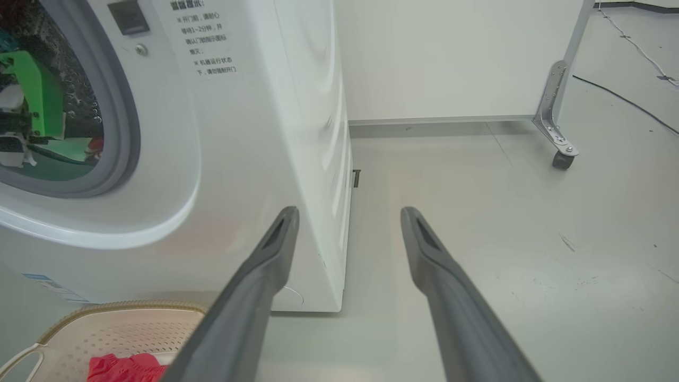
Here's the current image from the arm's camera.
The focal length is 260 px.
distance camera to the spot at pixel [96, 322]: 37.6 cm
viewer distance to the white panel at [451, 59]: 65.2 cm
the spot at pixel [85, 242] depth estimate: 34.5 cm
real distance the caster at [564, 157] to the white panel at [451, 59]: 37.7 cm
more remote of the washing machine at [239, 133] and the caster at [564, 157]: the caster
